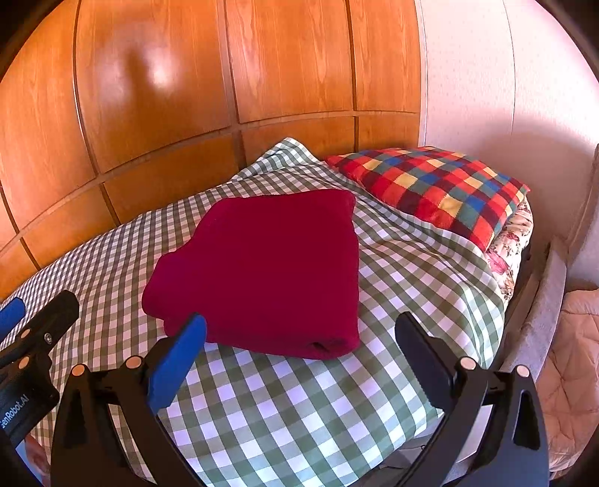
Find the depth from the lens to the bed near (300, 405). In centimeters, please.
Somewhere near 17.5 cm.
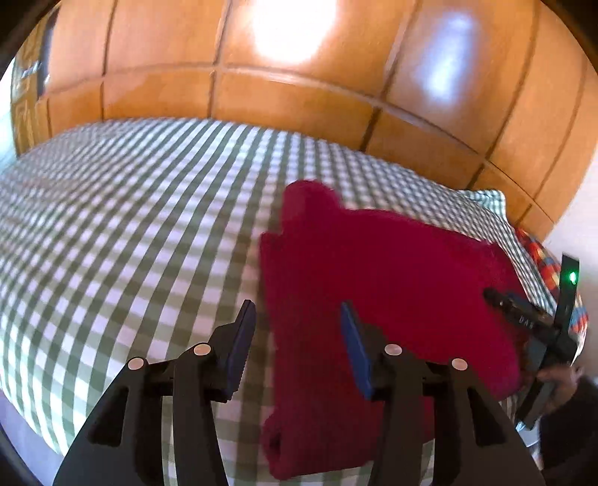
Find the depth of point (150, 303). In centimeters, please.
Somewhere near 15.9 cm.
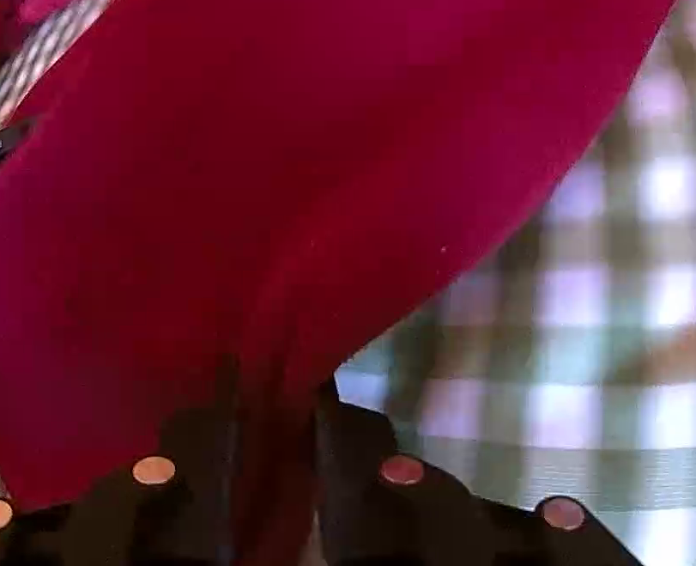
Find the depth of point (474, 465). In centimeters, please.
Somewhere near 14.2 cm.
